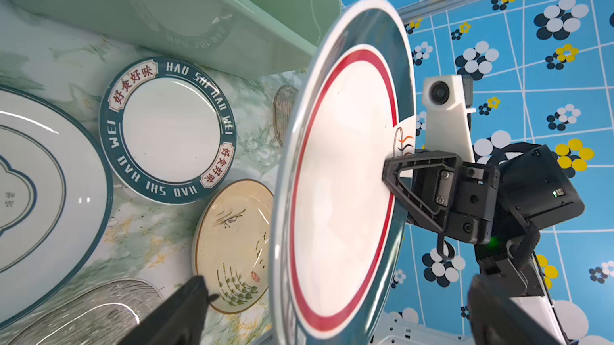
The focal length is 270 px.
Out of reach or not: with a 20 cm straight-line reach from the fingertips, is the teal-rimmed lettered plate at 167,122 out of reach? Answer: yes
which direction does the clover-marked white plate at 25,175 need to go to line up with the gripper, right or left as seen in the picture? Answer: right
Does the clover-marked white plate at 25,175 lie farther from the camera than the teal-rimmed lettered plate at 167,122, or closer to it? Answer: closer
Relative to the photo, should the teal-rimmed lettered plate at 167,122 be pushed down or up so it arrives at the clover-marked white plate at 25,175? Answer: down
